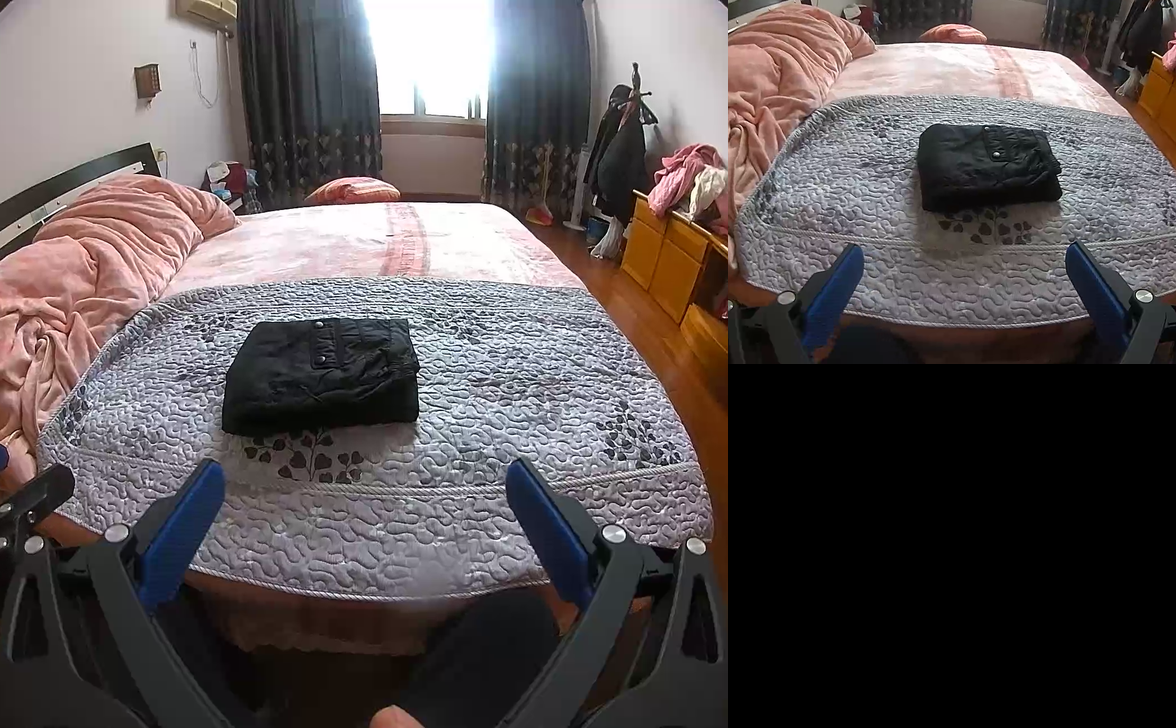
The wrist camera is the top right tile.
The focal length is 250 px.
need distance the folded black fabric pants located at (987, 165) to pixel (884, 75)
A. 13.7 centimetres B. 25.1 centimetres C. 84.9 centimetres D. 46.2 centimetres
C
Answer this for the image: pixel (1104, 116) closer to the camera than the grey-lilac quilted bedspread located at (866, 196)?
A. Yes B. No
B
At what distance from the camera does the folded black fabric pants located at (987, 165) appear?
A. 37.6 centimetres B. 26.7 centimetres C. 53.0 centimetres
C
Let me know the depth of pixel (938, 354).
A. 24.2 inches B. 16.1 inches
B
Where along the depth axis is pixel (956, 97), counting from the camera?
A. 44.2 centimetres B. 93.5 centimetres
B
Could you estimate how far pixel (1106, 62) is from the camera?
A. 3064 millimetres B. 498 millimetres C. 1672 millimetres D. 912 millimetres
A
